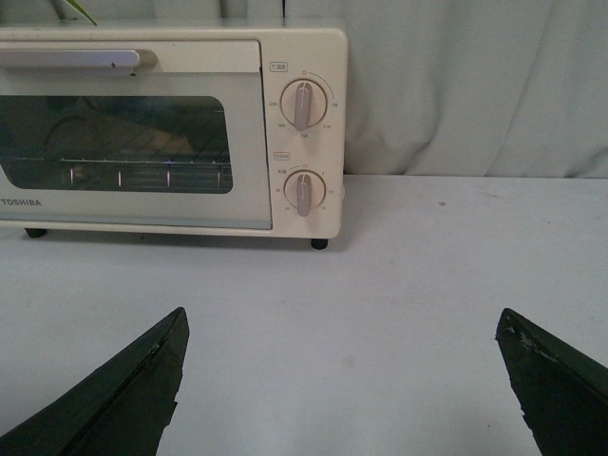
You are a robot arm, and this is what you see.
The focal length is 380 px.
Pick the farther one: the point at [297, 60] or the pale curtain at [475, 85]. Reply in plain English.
The pale curtain at [475, 85] is more distant.
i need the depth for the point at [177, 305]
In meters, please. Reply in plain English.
Its depth is about 0.323 metres.
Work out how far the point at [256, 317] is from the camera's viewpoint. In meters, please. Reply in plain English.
Around 0.312 metres.
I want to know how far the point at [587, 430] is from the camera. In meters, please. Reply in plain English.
Somewhere near 0.072 metres.
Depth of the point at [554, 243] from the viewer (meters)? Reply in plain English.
Depth: 0.410 metres.
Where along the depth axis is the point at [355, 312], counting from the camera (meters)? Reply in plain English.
I'd say 0.318 metres.
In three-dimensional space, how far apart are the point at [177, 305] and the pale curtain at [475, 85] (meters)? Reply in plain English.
Estimated: 0.427 metres.
